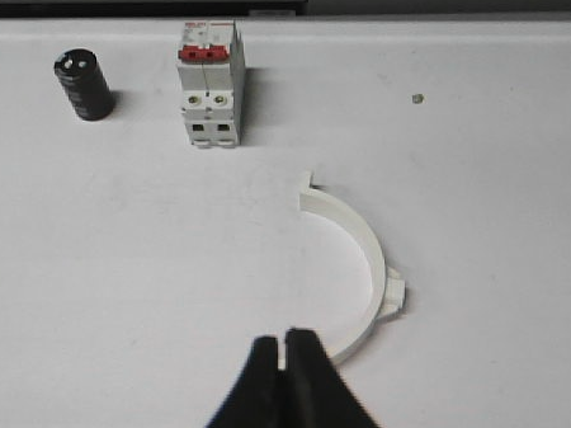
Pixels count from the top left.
Question: please estimate depth for pixel (32, 94)
Answer: Somewhere near 483 mm.

Question: How far is it from pixel (47, 203) over to pixel (32, 94)?
Answer: Roughly 106 mm.

Question: In this picture, how far from the camera is pixel (56, 337)?
Answer: The depth is 377 mm.

Question: Is pixel (47, 203) nearer the camera than pixel (47, 393), or is it the reverse?
Answer: Pixel (47, 393).

Question: How far away from the viewer does pixel (222, 40) sit?
Answer: Close to 411 mm.

Question: Can you tell me which is farther away, pixel (264, 400) or pixel (503, 201)?
Answer: Pixel (503, 201) is more distant.

